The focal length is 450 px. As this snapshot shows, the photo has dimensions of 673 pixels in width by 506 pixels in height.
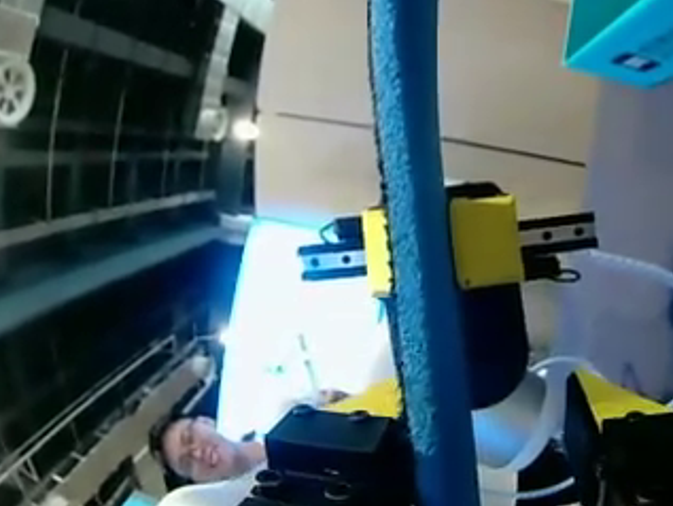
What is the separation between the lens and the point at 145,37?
4.540 metres

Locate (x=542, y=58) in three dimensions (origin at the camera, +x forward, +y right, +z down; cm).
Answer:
(152.3, 78.3, -78.3)

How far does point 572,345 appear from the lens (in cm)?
74.3

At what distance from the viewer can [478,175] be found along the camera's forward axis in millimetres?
1804

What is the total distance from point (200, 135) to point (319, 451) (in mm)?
6483

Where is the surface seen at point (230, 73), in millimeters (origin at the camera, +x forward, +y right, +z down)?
(6147, -1719, -2502)

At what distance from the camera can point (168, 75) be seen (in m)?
5.187

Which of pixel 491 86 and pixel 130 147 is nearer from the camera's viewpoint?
pixel 491 86

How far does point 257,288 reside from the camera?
192.1 cm

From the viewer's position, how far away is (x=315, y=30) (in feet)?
5.652

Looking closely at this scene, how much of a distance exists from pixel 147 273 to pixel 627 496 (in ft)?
20.153

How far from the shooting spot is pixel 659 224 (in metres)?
0.466

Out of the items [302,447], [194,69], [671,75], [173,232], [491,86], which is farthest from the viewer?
[173,232]

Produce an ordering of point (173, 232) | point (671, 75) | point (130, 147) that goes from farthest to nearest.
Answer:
point (173, 232)
point (130, 147)
point (671, 75)

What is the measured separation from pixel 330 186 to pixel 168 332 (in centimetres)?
505.4

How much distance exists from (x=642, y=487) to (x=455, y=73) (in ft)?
5.934

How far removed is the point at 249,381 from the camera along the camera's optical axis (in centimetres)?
185.3

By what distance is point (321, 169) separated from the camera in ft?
6.501

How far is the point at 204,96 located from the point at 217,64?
1.521 ft

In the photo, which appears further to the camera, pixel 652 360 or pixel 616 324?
pixel 616 324

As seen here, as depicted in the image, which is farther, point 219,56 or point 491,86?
point 219,56

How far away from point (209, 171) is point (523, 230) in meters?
6.926

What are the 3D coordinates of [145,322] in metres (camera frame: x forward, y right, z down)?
(5.688, -2.676, 0.945)
